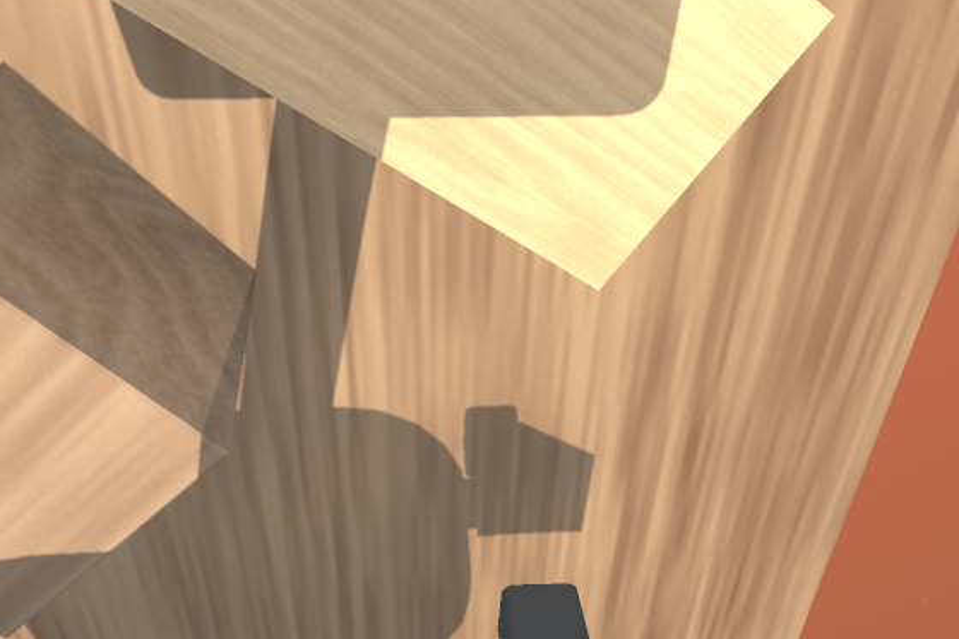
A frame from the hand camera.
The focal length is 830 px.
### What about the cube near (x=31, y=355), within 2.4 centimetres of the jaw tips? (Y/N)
N

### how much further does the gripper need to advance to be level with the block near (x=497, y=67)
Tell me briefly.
Still 3.6 centimetres.

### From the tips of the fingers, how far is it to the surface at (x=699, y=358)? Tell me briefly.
My estimate: 11.4 centimetres.

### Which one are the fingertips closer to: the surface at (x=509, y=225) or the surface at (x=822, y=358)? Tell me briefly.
That's the surface at (x=509, y=225).

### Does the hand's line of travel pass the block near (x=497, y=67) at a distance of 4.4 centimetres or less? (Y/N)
N

